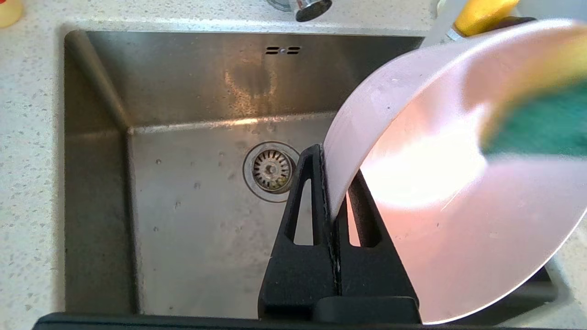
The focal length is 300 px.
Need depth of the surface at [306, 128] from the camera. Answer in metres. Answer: It's about 0.587 metres away.
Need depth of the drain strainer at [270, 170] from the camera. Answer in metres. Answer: It's about 0.546 metres away.
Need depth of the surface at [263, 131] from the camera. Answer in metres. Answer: It's about 0.562 metres away.
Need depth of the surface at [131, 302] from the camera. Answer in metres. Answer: It's about 0.400 metres away.
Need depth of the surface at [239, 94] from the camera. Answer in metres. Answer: It's about 0.481 metres away.
